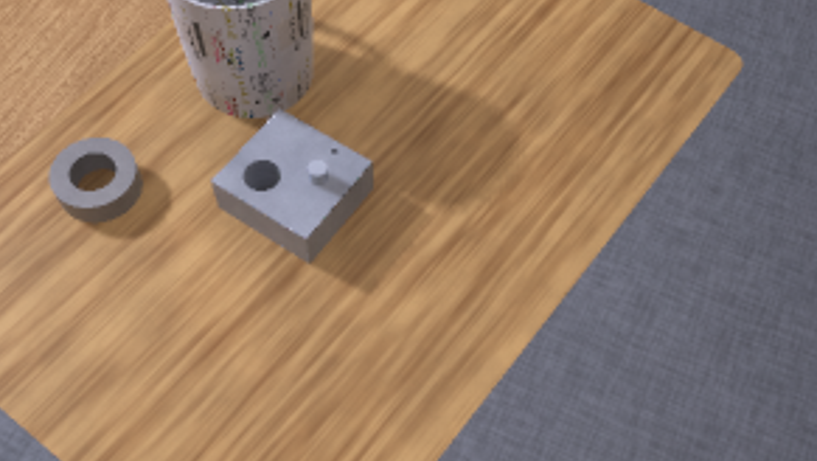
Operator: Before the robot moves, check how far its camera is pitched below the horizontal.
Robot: 58°
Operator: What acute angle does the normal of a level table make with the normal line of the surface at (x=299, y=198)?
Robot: 1°
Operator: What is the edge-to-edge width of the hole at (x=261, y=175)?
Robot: 2.5 cm
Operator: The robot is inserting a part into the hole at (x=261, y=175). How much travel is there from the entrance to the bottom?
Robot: 3.1 cm
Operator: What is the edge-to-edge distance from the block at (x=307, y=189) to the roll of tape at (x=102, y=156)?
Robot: 5.7 cm
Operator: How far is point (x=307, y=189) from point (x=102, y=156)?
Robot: 15.1 cm
